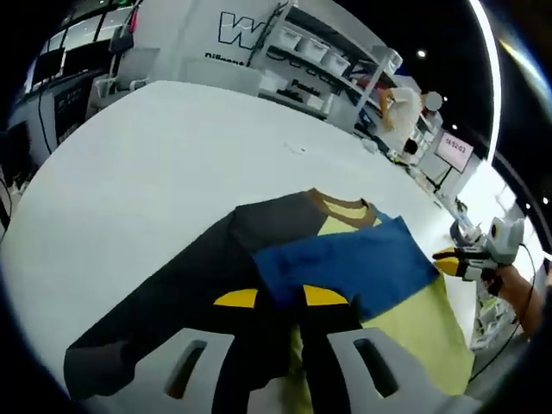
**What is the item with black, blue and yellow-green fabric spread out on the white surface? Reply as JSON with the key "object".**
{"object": "shirt"}

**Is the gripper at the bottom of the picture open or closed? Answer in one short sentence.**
The gripper is open, with a gap between its two yellow-tipped fingers.

**I want to know how far the white table at x=147, y=164 is from the blue panel at x=345, y=263. (Unit: centimeters) A rough figure will do. Reply in plain English.**
25 cm

**Find the distance between the surface at x=153, y=271 and the camera. (Unit: centimeters) A rough figure will do. Reply in plain English.**
Depth: 10 cm.

**Please give distance of the colour-block shirt at x=285, y=233 from the surface at x=385, y=103. (Unit: centimeters) A rough figure will do. Reply in plain English.**
Roughly 166 cm.

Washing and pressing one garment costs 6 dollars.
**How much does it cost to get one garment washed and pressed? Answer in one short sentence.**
It costs 6 dollars.

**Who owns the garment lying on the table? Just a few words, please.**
Can't tell from the photo.

